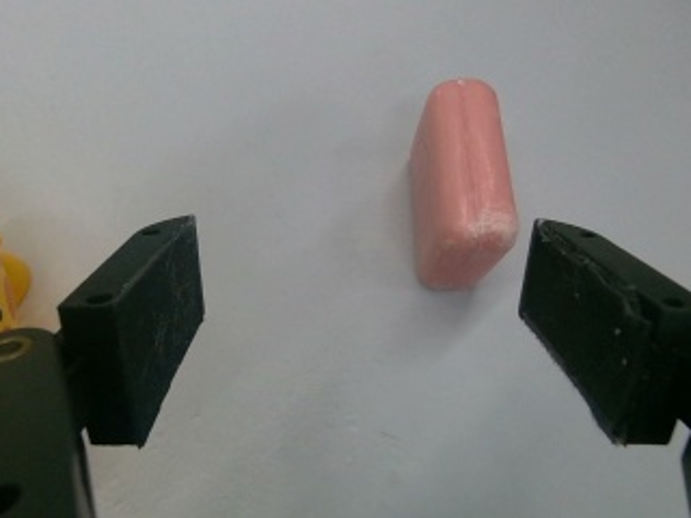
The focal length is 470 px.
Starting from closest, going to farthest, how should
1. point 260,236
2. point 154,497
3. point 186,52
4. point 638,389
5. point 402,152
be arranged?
1. point 638,389
2. point 154,497
3. point 260,236
4. point 402,152
5. point 186,52

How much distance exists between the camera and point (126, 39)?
10.42 inches

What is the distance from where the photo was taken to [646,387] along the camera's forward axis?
2.95 inches

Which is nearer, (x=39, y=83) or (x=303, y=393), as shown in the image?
(x=303, y=393)

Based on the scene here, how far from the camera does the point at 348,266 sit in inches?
8.50

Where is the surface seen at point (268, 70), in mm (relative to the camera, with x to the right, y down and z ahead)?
(-43, -106, 260)

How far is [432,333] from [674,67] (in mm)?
218

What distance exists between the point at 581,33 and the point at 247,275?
242 millimetres

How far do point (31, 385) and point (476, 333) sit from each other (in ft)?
0.576

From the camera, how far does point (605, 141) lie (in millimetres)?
251

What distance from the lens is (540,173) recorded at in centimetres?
24.1

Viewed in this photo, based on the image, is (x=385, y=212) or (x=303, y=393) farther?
(x=385, y=212)

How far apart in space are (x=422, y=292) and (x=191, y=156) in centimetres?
13.3

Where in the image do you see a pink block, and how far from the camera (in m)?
[461, 184], 0.173 m

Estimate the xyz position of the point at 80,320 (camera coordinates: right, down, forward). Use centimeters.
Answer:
(-4.1, 1.0, 7.1)

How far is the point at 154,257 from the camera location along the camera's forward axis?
85mm

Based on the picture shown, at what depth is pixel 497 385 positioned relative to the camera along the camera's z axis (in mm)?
198

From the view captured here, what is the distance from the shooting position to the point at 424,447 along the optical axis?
0.610 ft
